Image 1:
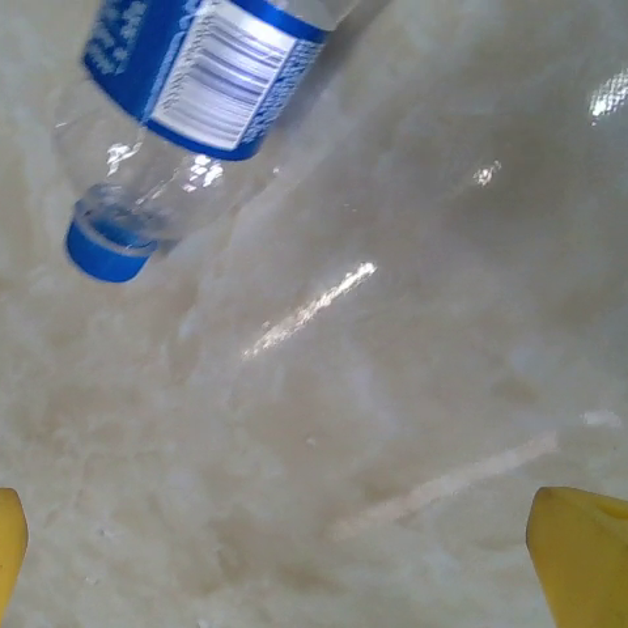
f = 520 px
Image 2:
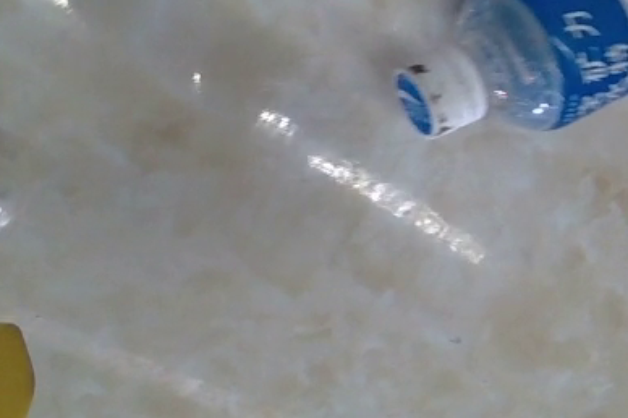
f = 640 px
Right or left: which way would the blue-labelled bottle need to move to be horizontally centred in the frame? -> Left
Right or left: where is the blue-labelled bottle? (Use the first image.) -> Left
